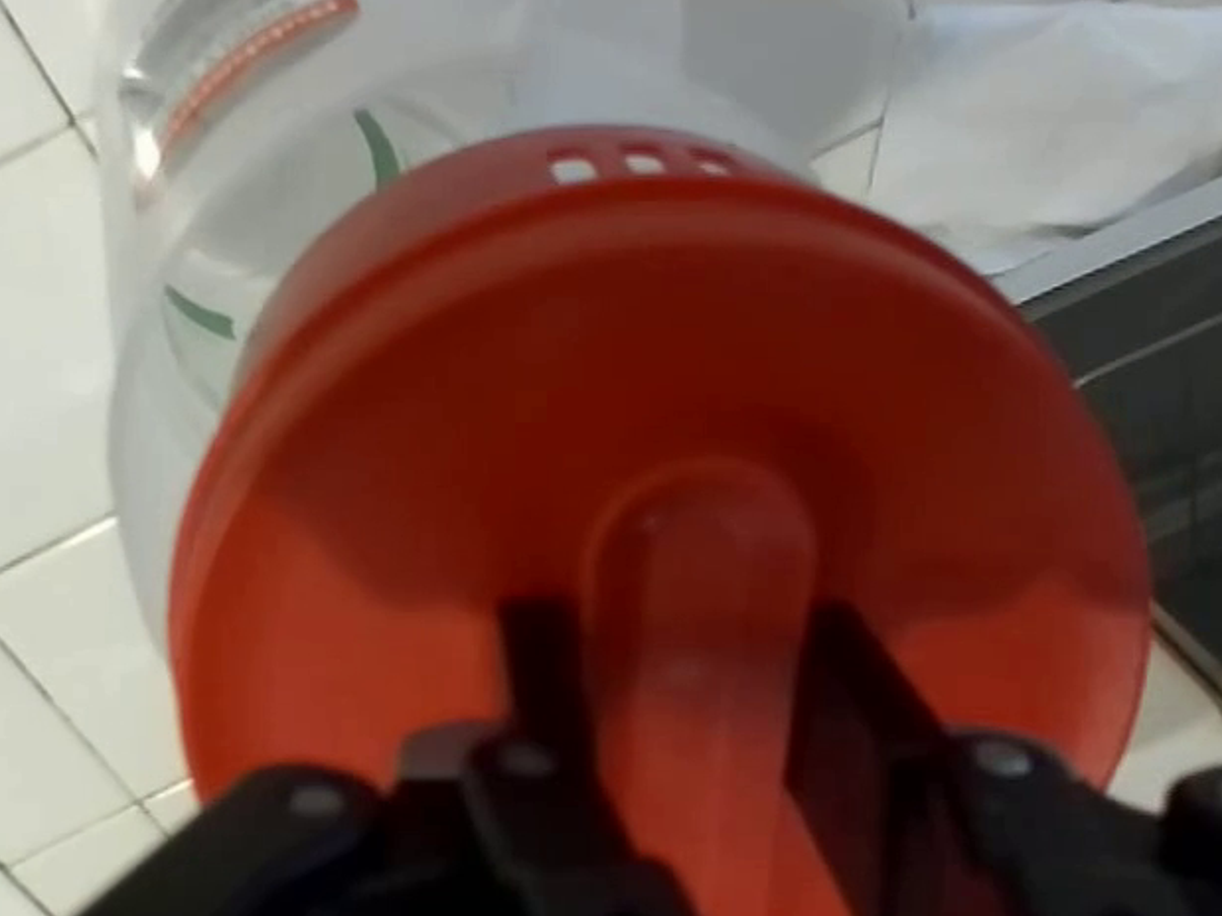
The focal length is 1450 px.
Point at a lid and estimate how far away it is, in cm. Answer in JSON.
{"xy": [634, 391], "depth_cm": 15.2}
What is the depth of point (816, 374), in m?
0.153
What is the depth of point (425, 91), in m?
0.219
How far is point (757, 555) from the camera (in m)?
0.152
